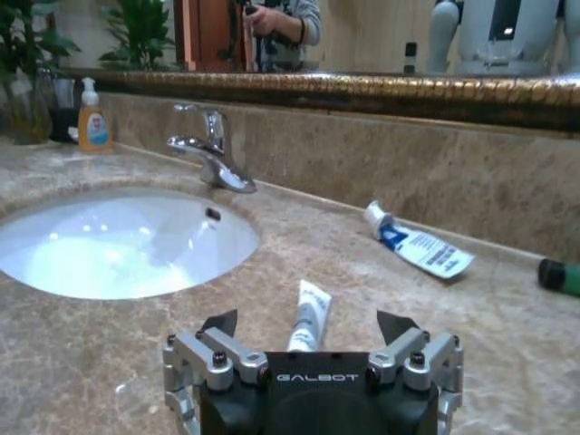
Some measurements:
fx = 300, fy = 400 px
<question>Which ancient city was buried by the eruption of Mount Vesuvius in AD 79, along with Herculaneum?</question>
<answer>Pompeii was buried by the eruption.</answer>
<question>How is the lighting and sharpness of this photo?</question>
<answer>The scene is fairly well lit, but the image is a little soft and lacks fine detail.</answer>
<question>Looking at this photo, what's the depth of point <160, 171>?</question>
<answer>0.720 metres</answer>
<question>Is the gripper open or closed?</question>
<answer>Open</answer>
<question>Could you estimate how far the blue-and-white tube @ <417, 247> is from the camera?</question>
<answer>0.389 metres</answer>
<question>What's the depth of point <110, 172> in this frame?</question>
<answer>0.695 metres</answer>
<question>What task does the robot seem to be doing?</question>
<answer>Probably picking up a tube</answer>
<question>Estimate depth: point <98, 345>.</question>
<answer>0.237 metres</answer>
